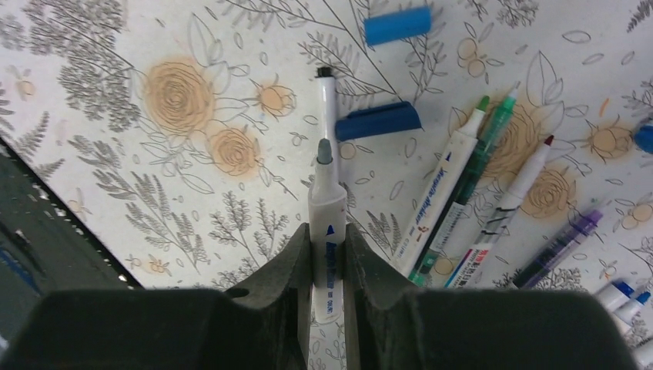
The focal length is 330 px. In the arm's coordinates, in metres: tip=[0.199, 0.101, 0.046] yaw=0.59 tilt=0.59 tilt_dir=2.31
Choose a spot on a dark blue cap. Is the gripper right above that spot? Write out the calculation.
Dark blue cap: at (388, 119)
Going straight down, the gripper lands at: (327, 229)
Offset right in the picture ≈ 0.027 m
Offset up in the picture ≈ 0.046 m
Picture right, in the arm's axes = (cos(yaw), sin(yaw)) = (cos(0.59), sin(0.59)) = (0.831, 0.556)
Picture up, in the arm's axes = (-sin(yaw), cos(yaw)) = (-0.556, 0.831)
Move = offset right · picture right + offset up · picture up = 0.027 · (0.831, 0.556) + 0.046 · (-0.556, 0.831) = (-0.003, 0.053) m
Target = tip + move = (0.199, 0.101) + (-0.003, 0.053) = (0.196, 0.154) m
Length of the move = √((-0.003)² + 0.053²) = 0.053 m
Lined up (within 0.02 m)? 0.053 ≥ 0.02, so no
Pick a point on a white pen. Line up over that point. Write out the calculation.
White pen: at (327, 194)
Going straight down, the gripper lands at: (327, 229)
Offset right in the picture ≈ 0.003 m
Offset up in the picture ≈ 0.026 m
Picture right, in the arm's axes = (cos(yaw), sin(yaw)) = (cos(0.59), sin(0.59)) = (0.831, 0.556)
Picture up, in the arm's axes = (-sin(yaw), cos(yaw)) = (-0.556, 0.831)
Move = offset right · picture right + offset up · picture up = 0.003 · (0.831, 0.556) + 0.026 · (-0.556, 0.831) = (-0.012, 0.023) m
Target = tip + move = (0.199, 0.101) + (-0.012, 0.023) = (0.187, 0.124) m
Length of the move = √((-0.012)² + 0.023²) = 0.026 m
Lined up to begin with (within 0.02 m)? 0.026 ≥ 0.02, so no
